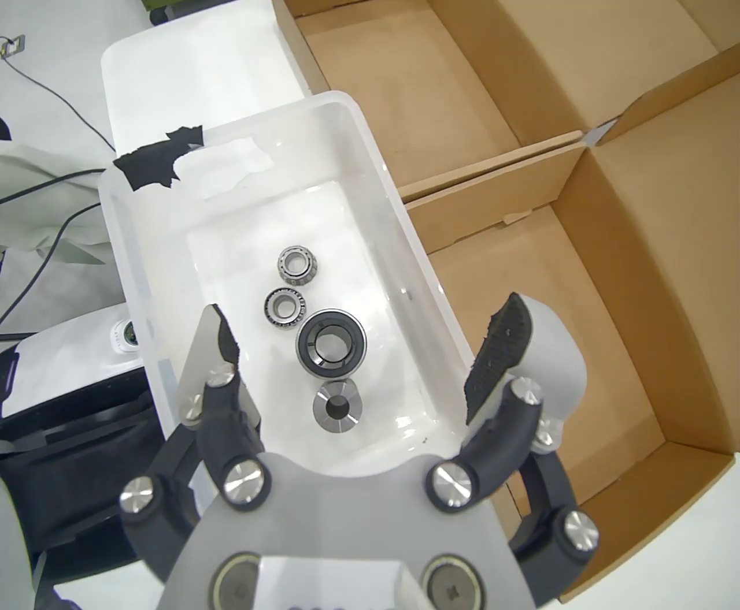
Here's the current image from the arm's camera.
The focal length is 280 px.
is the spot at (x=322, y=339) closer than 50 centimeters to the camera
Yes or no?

Yes.

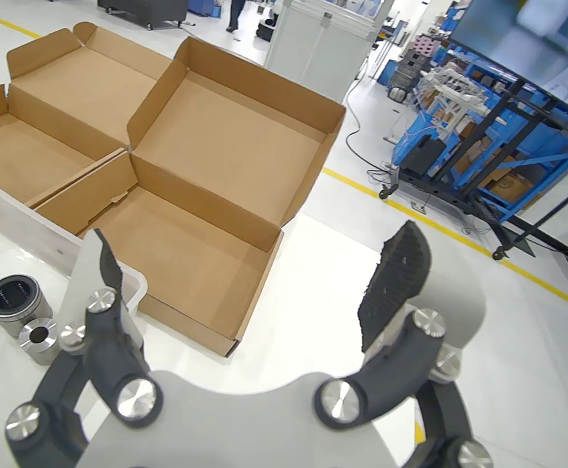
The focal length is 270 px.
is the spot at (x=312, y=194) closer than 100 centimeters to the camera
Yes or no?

No.

